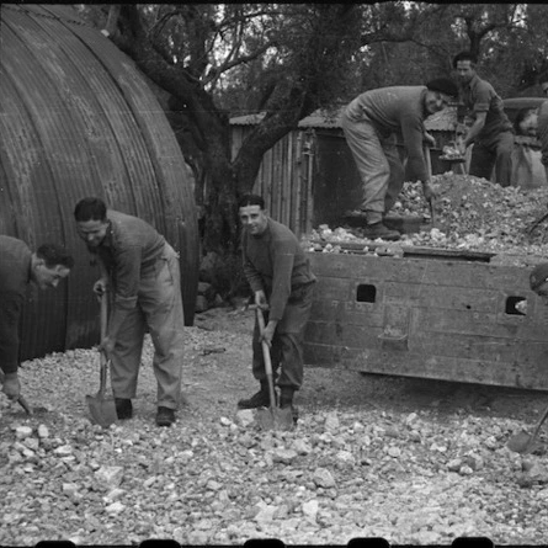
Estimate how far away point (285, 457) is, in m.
5.80
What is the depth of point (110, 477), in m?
5.27
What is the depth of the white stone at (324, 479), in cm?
550.4
